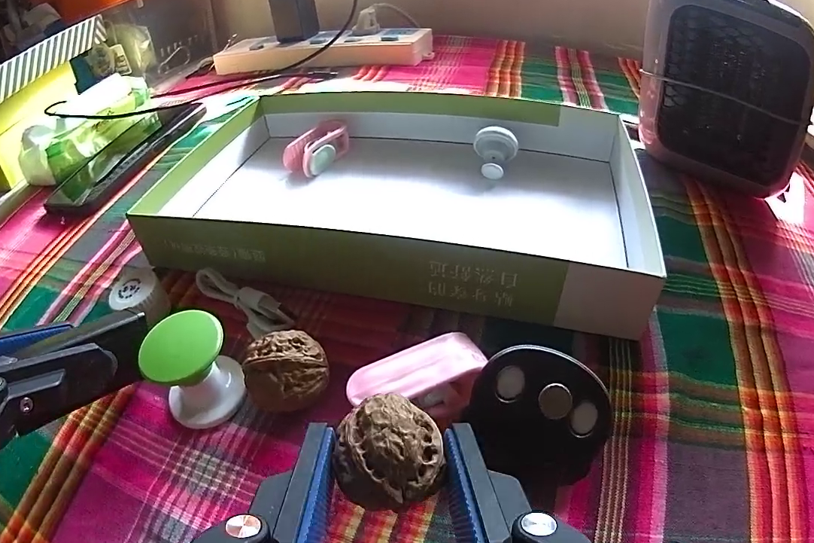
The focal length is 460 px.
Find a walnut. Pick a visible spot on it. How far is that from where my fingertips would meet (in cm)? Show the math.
Where the fingertips would meet: pixel (387, 448), depth: about 12.9 cm
Walnut: pixel (390, 453), depth: about 10.5 cm
Forward = object depth - fingertip depth = 10.5 - 12.9 = -2.4 cm
Right of the fingertips: about 0.0 cm
Down from the fingertips: about -0.6 cm
Straight-line distance = sqrt(forward^2 + right^2 + down^2) = sqrt((-2.4)^2 + 0.0^2 + (-0.6)^2) = 2.5 cm
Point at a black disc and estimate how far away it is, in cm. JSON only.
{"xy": [542, 407], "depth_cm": 13.3}
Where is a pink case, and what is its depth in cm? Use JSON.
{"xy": [418, 370], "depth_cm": 14.4}
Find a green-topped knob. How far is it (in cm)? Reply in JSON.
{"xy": [183, 347], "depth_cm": 15.0}
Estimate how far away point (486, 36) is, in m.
0.51
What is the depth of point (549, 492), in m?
0.14
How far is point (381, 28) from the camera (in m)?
0.45
